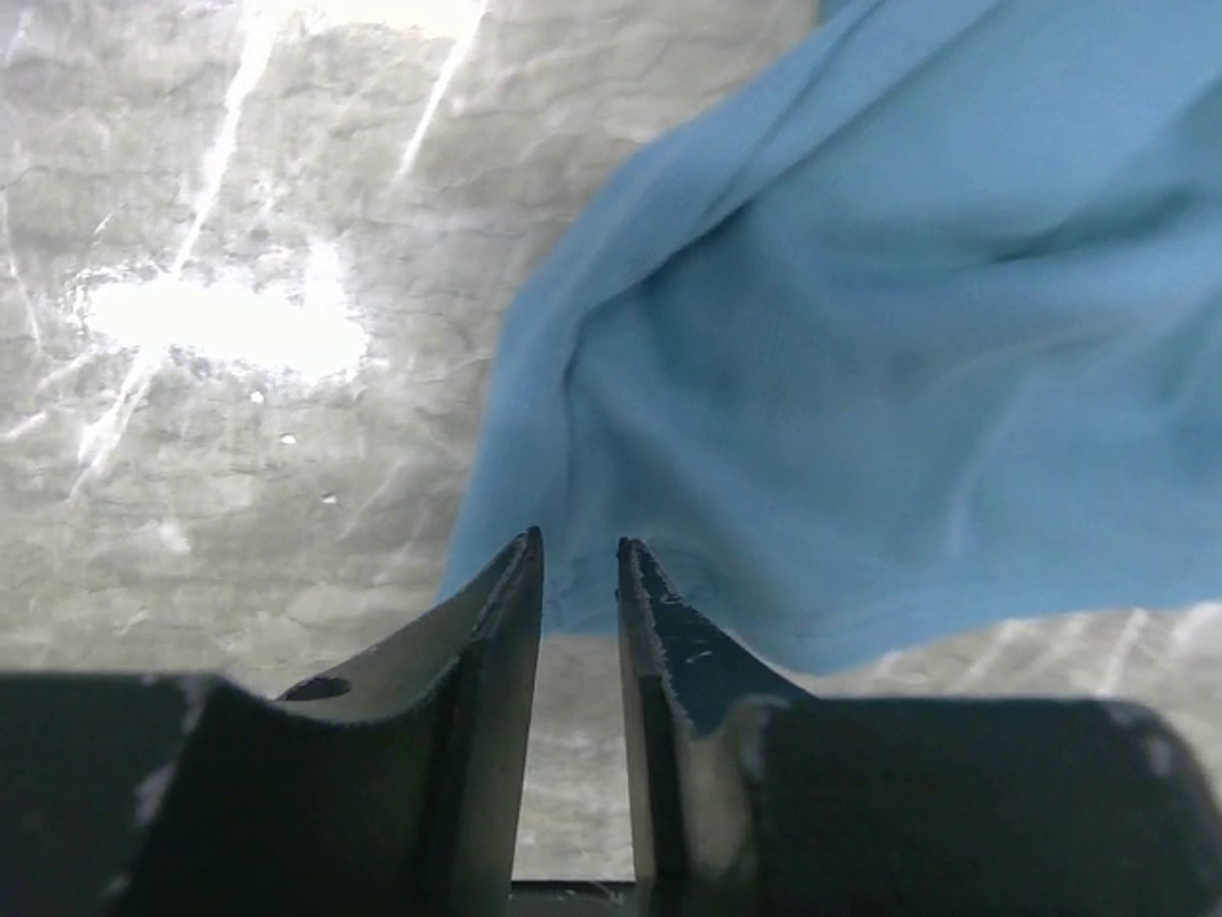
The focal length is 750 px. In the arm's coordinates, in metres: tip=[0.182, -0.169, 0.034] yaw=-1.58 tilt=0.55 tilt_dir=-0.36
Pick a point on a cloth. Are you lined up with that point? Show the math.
Cloth: at (871, 348)
Spot straight below the gripper: (562, 507)
Gap right in the picture: about 0.068 m
Gap up in the picture: about 0.036 m
Picture right, in the arm's axes = (cos(yaw), sin(yaw)) = (cos(-1.58), sin(-1.58)) = (-0.009, -1.000)
Picture up, in the arm's axes = (-sin(yaw), cos(yaw)) = (1.000, -0.009)
Move = gap right * picture right + gap up * picture up = 0.068 * (-0.009, -1.000) + 0.036 * (1.000, -0.009) = (0.035, -0.068) m
Goal = tip + move = (0.182, -0.169) + (0.035, -0.068) = (0.217, -0.237) m
Distance to move = sqrt(0.035^2 + (-0.068)^2) = 0.076 m
Lined up (within 0.02 m)? 0.076 >= 0.02, so no
